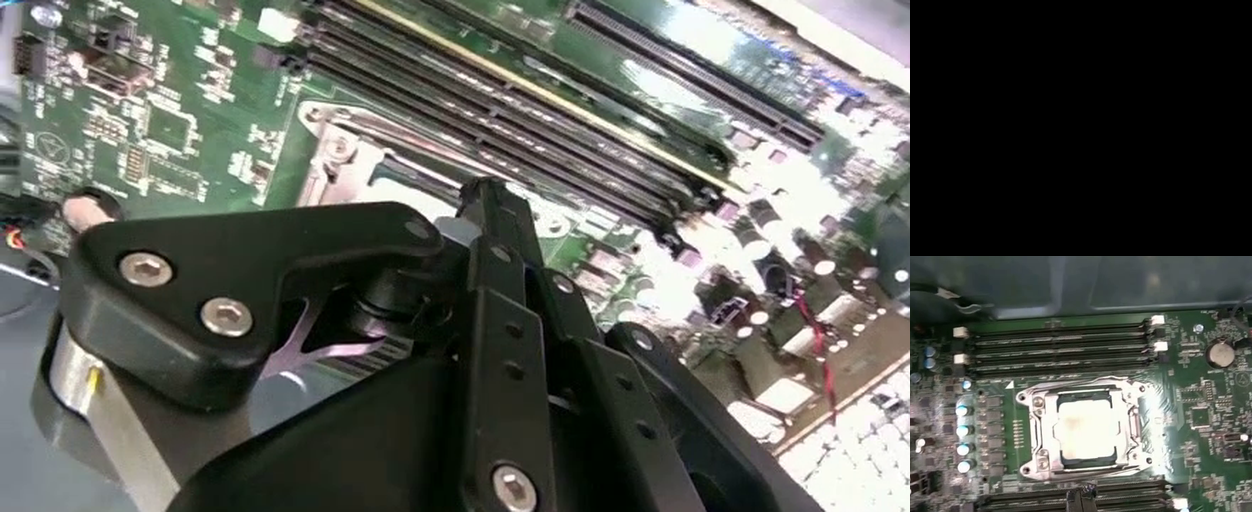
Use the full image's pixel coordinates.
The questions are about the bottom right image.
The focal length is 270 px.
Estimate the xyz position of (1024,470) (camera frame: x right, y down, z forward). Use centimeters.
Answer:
(-4.3, 6.6, 19.9)

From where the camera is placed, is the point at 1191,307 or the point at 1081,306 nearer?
the point at 1081,306

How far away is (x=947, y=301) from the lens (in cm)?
17.9

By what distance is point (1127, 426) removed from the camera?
0.676ft

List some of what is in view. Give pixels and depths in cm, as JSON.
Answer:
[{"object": "cpu", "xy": [1084, 429], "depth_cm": 20.1}, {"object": "metal-framed socket", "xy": [1035, 433], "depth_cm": 20.1}]

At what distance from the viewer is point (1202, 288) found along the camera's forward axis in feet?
0.653

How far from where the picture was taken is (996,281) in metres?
0.166

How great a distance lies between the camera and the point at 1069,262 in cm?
15.3

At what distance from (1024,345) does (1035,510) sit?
0.127 meters

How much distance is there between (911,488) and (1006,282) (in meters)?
0.158

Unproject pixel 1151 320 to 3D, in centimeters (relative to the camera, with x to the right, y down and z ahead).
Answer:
(5.3, -4.8, 21.0)

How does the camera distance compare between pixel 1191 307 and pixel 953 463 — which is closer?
pixel 953 463

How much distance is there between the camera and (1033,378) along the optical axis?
0.691 ft

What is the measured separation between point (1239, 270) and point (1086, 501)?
0.170 m

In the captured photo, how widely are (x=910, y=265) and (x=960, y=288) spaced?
0.108ft

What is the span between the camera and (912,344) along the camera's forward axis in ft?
0.674

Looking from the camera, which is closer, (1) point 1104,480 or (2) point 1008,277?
(2) point 1008,277

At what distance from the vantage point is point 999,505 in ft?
0.629
